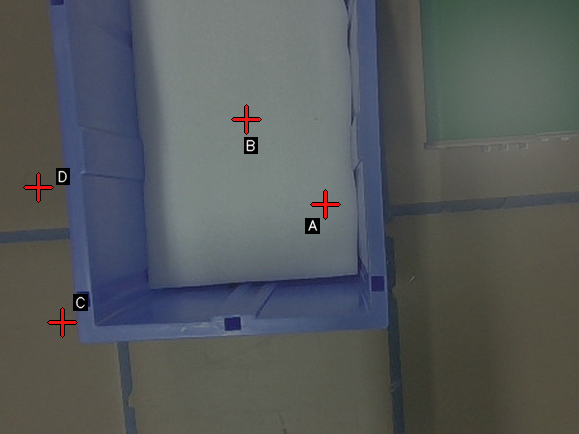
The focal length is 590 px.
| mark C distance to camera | 544mm. |
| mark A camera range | 482mm. |
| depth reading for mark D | 540mm. |
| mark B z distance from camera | 485mm. |
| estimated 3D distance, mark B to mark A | 94mm. |
